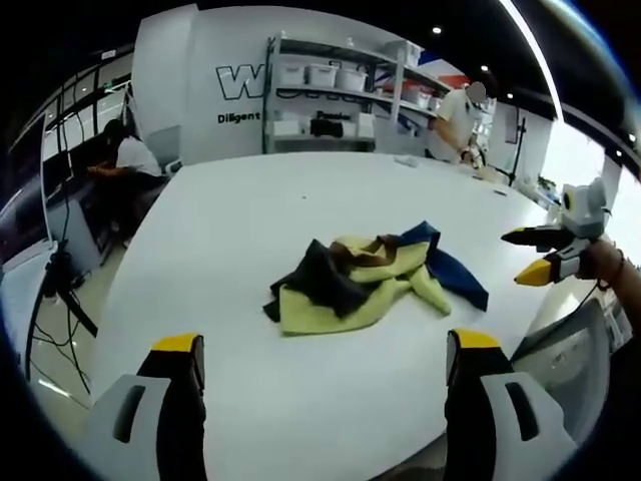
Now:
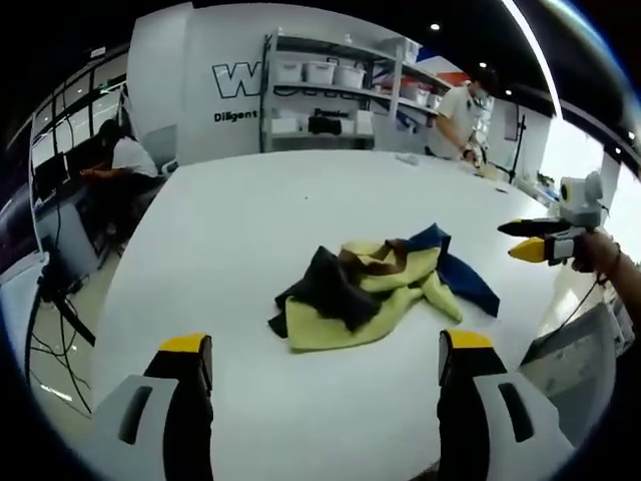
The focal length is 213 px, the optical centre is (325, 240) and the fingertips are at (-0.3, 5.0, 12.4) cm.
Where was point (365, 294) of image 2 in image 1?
[354, 284]
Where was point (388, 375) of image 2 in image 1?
[375, 360]
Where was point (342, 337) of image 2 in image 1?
[331, 322]
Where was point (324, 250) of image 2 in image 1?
[317, 242]
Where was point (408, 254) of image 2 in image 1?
[397, 248]
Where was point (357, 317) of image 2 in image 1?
[345, 305]
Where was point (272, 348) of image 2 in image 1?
[265, 332]
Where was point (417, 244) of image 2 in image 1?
[406, 239]
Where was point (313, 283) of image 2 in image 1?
[306, 273]
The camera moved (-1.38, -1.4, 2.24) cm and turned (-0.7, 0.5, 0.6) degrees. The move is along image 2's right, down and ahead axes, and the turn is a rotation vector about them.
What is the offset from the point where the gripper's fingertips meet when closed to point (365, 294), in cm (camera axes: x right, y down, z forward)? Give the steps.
Same point in image 1: (354, 284)
Lens distortion: small
With the camera's turn undone = (354, 284) rotated by (0.7, -0.5, -0.6) degrees = (352, 281)
Shift in x = 352 - 365 = -13 px
Pixels from centre = 352 - 325 = 27 px
Depth = (focal length · move right - pixels from centre · move ahead) / shift = (213 · (-1.38) - 27 · 2.24) / (-13) = (-293.94 - 60.48) / (-13) = -354.42 / (-13) = 27.3 cm
Right of the camera = (x - centre x) · depth / focal length = (365 - 325) · 27.3 / 213 = 5.1 cm
Down from the camera = (y - centre y) · depth / focal length = (294 - 240) · 27.3 / 213 = 6.9 cm
Offset = (right, down, depth) - fingertips = (5.1, 6.9, 27.3) - (-0.3, 5.0, 12.4) = (5.4, 1.9, 14.9) cm
Would closing now pinch that exact spot? no
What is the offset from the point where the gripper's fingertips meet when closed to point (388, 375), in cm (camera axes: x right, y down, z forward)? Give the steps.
Same point in image 1: (375, 360)
Lens distortion: too large to triangulate
Estimated depth ≈ 20.3 cm
Right of the camera ≈ 7.3 cm
Down from the camera ≈ 15.6 cm
Offset = (right, down, depth) - fingertips = (7.3, 15.6, 20.3) - (-0.3, 5.0, 12.4) = (7.6, 10.6, 7.9) cm
Would closing now pinch that exact spot? no
